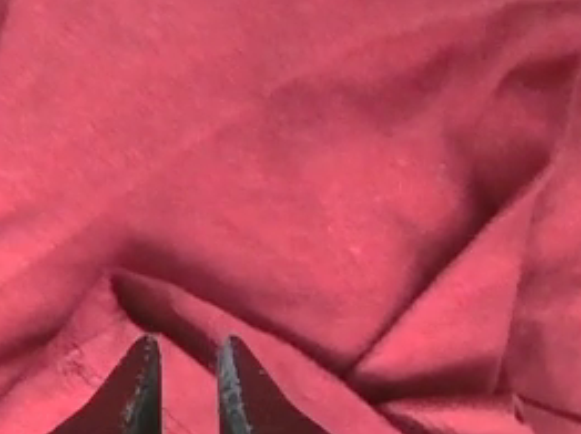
how far away is the surface at (225, 322) from the surface at (251, 282)
A: 1.2 cm B: 2.2 cm
Answer:
A: 1.2 cm
Please report the distance between the lens and the surface at (251, 282).
A: 20.5 cm B: 11.1 cm C: 38.0 cm D: 70.3 cm
Answer:
A: 20.5 cm
I wonder if the surface at (460, 386) is further away from the camera than the surface at (140, 129).
A: No B: Yes
Answer:
B: Yes
